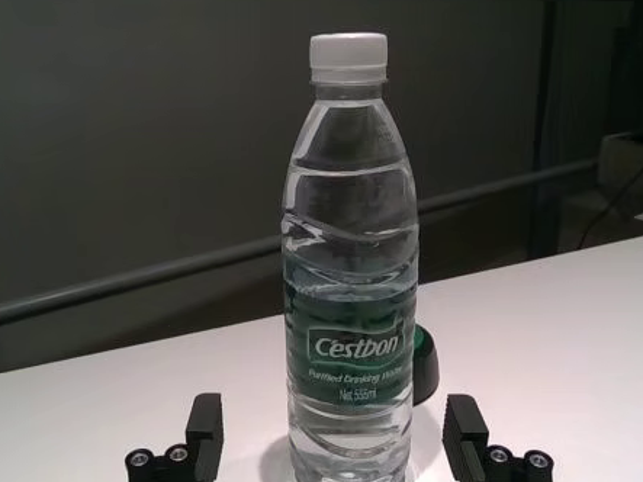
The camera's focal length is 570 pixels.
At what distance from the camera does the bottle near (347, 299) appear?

About 24.6 centimeters from the camera.

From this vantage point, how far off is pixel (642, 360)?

Somewhere near 41.6 centimeters.

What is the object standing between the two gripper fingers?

A plastic water bottle.

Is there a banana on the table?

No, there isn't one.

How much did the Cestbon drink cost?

The photo can't tell me that.

